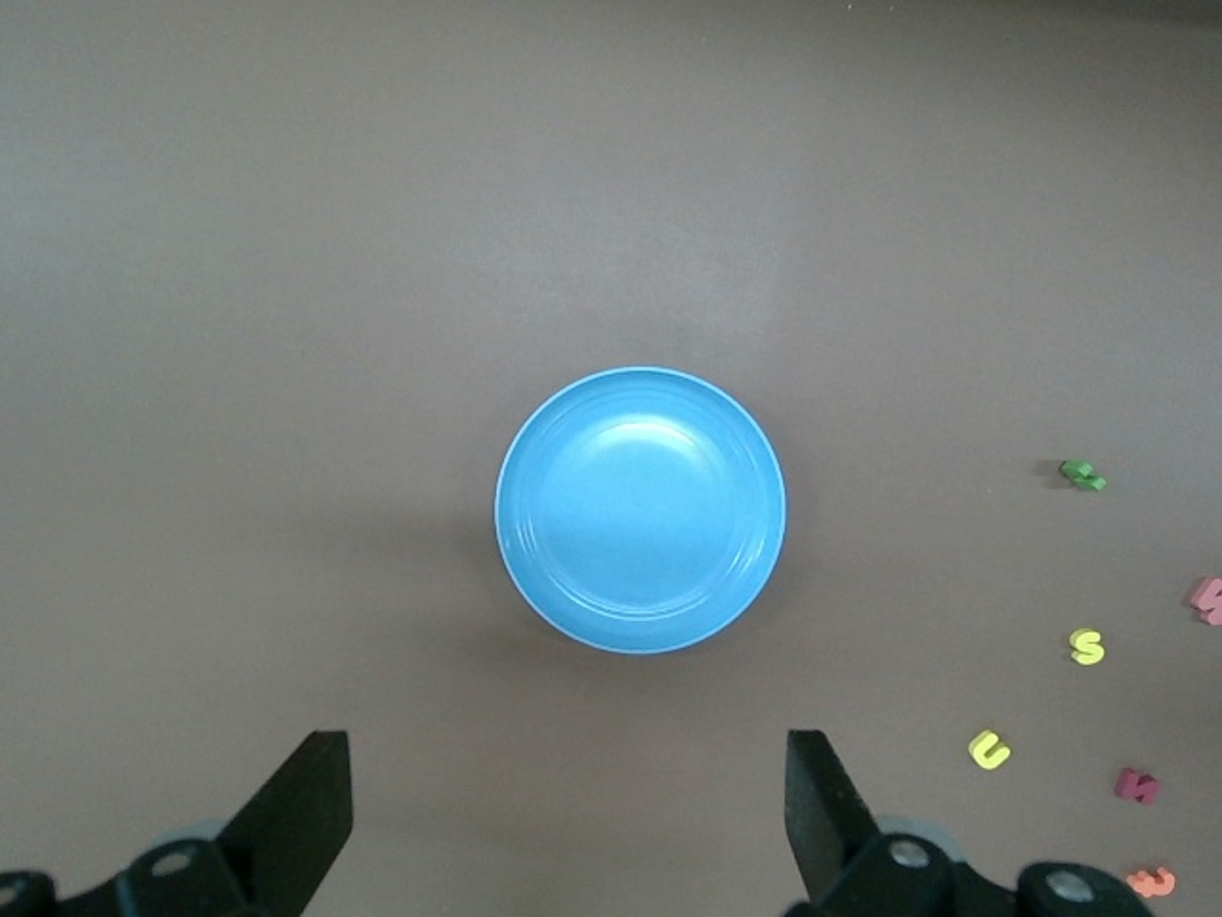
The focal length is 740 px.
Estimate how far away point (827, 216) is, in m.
0.505
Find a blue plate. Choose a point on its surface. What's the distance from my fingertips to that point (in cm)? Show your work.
Where the fingertips would meet: at (570, 746), depth ~ 16.4 cm
Blue plate: at (640, 512), depth ~ 52.0 cm
Forward = object depth - fingertip depth = 52.0 - 16.4 = 35.6 cm
Right of the fingertips ~ 2.7 cm
Down from the fingertips ~ -3.0 cm
Distance = sqrt(forward**2 + right**2 + down**2) = sqrt(35.6**2 + 2.7**2 + (-3.0)**2) = 35.8 cm
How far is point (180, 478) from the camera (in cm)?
52.0
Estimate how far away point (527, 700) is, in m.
0.539
